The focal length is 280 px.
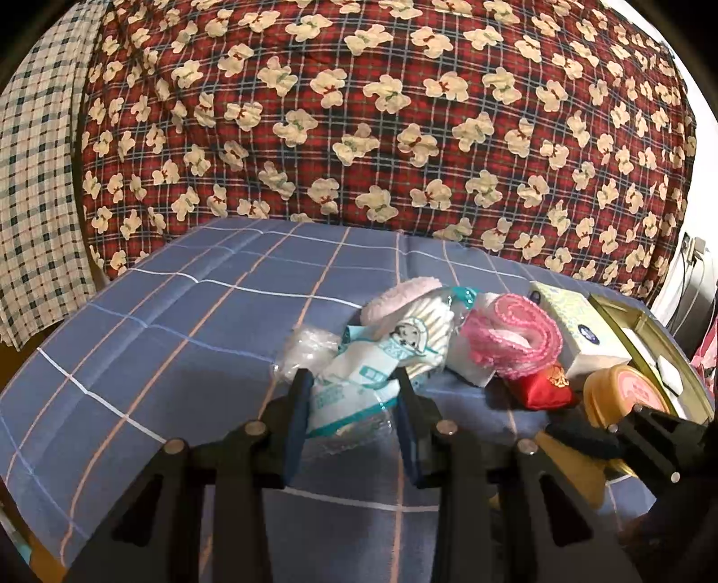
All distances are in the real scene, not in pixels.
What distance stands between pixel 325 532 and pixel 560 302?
11.65 inches

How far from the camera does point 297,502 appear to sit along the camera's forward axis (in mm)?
114

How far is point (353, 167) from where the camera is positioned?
1.396 ft

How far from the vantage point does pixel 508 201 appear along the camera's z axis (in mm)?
429

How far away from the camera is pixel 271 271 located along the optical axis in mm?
321

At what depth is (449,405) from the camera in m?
0.182

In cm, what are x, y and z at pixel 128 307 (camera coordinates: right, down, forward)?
(-23.8, 0.1, 22.2)

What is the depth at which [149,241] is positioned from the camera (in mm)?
542

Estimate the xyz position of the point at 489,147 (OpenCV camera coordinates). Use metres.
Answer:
(0.241, -0.277, 0.374)

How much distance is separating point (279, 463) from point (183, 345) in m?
0.176

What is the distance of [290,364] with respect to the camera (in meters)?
0.181

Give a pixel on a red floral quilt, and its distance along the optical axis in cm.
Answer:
(359, 112), 36.3 cm

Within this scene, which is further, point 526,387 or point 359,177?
point 359,177

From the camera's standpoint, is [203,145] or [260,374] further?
[203,145]

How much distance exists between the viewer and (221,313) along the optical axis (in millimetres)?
240

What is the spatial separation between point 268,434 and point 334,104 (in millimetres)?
463

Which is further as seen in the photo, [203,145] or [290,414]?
[203,145]

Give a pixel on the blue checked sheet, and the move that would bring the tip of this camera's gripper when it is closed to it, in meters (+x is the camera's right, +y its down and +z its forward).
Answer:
(179, 337), offset (-0.148, -0.009, 0.072)

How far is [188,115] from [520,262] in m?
0.755
